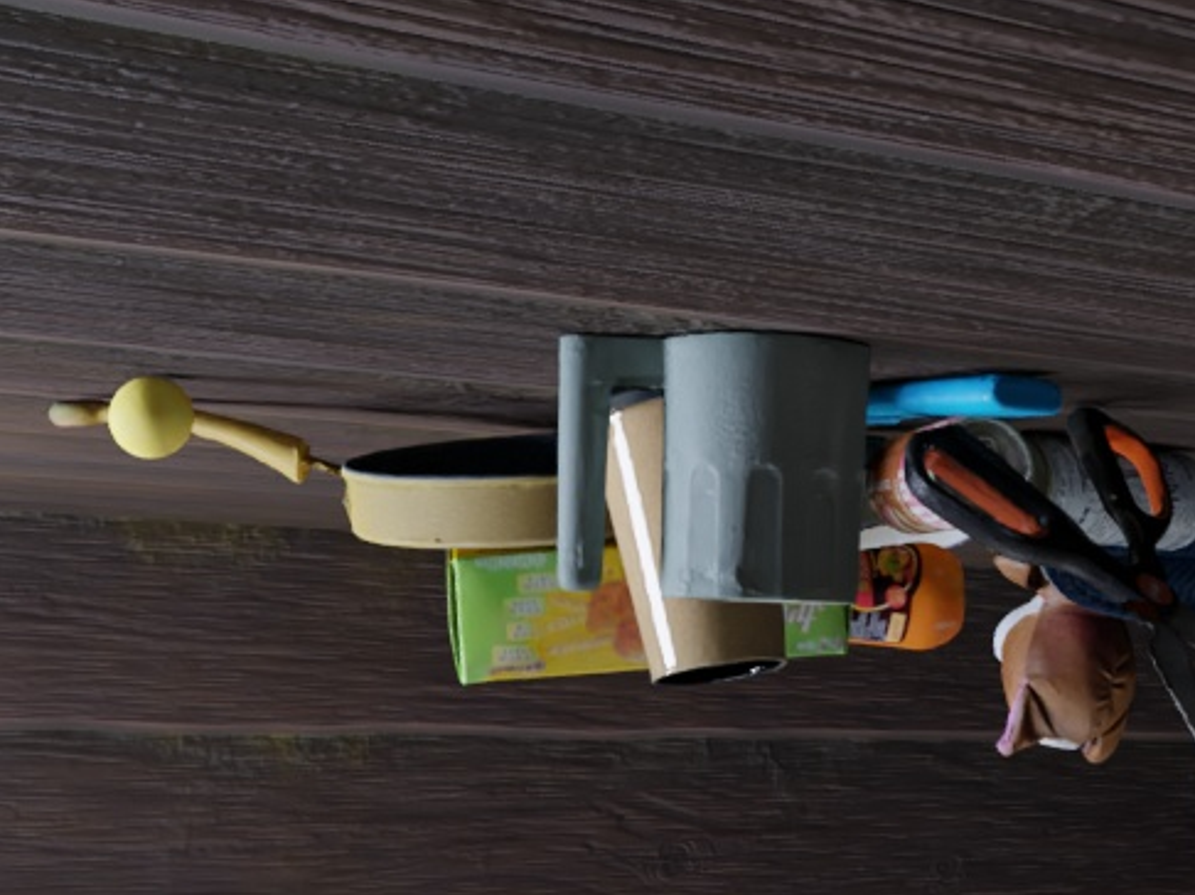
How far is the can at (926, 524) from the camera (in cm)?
119.7
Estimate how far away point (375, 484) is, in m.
1.199
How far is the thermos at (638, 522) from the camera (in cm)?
101.3
